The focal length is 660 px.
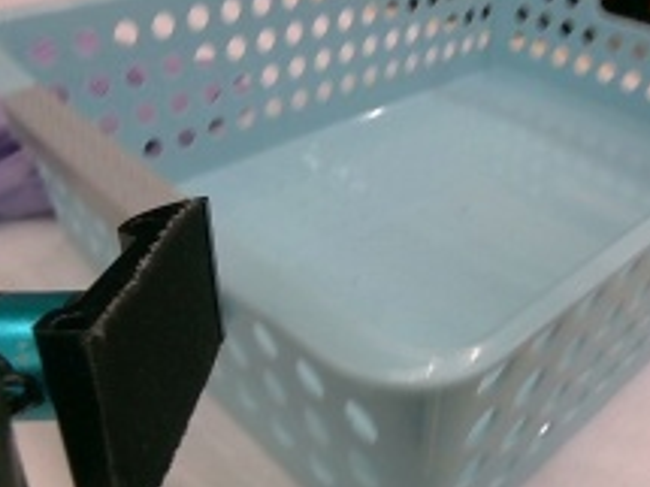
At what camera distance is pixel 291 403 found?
0.14m

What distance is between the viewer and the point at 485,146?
1.041ft

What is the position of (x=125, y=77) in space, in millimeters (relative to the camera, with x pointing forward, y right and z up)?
(263, -75, 63)

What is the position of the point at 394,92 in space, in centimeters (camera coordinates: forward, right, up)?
(34.9, 3.8, 8.0)

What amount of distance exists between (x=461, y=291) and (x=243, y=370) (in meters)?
0.10

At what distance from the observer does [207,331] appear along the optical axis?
0.10 metres

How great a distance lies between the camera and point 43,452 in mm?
186

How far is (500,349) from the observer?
0.09 meters

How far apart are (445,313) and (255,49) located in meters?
0.14

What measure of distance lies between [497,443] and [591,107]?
274 mm

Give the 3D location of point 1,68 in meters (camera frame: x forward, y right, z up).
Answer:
(0.199, -0.091, 0.050)

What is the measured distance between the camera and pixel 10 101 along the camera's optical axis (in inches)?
7.22

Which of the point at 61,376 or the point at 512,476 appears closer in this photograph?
the point at 61,376

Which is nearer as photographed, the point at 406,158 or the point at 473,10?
the point at 406,158

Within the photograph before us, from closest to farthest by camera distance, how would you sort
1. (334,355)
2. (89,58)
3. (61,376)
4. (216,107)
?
1. (61,376)
2. (334,355)
3. (89,58)
4. (216,107)

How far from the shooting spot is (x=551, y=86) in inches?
14.46

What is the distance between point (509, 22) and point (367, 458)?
31.7 centimetres

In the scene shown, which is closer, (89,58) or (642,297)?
(642,297)

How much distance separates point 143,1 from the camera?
257mm

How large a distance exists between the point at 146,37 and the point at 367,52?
11.1 centimetres

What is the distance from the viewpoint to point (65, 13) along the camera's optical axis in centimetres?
24.0

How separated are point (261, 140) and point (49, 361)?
9.68 inches

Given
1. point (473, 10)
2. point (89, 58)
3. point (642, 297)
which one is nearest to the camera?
point (642, 297)
